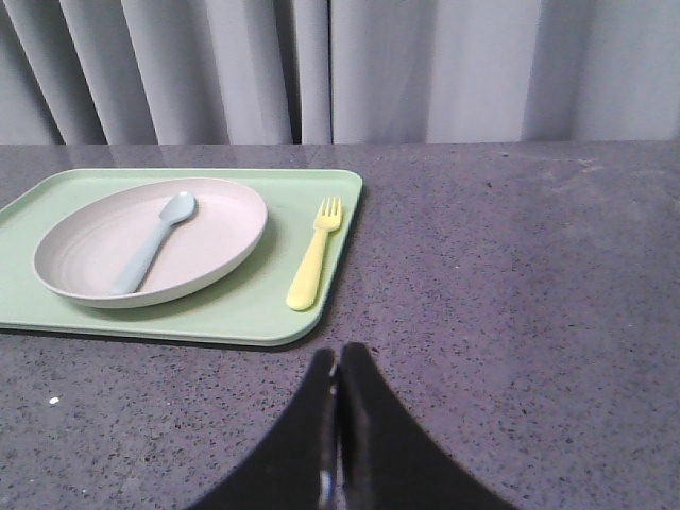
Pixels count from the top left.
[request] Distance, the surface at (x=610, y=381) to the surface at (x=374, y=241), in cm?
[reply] 21.6 cm
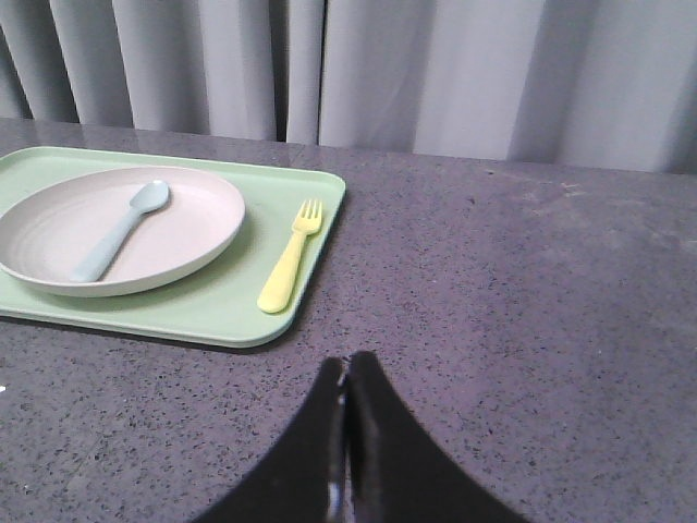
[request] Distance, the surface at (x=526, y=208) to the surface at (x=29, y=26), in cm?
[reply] 64.3 cm
